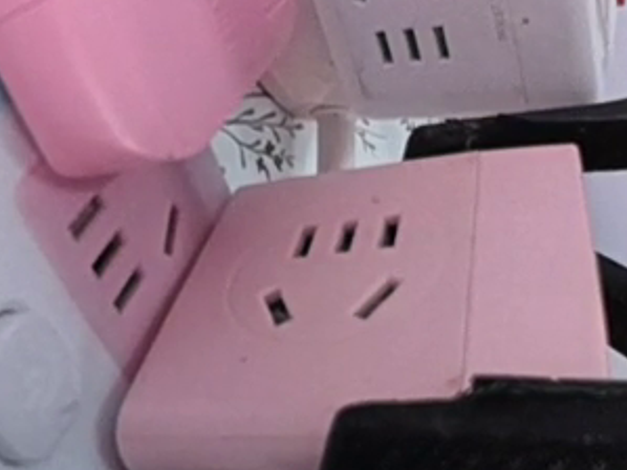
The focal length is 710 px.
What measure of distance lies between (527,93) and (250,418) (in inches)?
3.54

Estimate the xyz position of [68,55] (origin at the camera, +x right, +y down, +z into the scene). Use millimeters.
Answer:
(-25, -18, 68)

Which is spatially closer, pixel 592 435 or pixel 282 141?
pixel 592 435

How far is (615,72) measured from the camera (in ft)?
2.00

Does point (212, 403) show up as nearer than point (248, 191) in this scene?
Yes

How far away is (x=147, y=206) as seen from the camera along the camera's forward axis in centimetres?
10.0

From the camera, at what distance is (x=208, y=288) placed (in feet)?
0.33

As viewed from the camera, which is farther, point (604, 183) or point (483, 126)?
point (604, 183)

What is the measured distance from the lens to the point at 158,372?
0.09 m

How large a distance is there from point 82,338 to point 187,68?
3.5 centimetres

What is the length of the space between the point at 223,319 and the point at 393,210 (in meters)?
0.03

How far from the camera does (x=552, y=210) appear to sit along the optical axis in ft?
0.30

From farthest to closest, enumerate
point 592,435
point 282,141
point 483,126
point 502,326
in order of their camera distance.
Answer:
point 282,141
point 483,126
point 502,326
point 592,435

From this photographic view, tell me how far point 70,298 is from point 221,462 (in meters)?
0.03

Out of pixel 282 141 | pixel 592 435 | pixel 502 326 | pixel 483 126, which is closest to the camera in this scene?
pixel 592 435

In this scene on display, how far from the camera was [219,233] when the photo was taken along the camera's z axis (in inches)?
4.39

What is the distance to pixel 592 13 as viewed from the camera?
0.12 metres

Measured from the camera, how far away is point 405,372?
75 millimetres

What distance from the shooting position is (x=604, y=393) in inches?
2.33

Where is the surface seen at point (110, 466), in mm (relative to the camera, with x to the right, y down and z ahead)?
(-27, 30, 86)

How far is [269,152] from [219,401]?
0.382ft

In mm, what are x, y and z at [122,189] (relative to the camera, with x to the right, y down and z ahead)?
(-26, -6, 95)
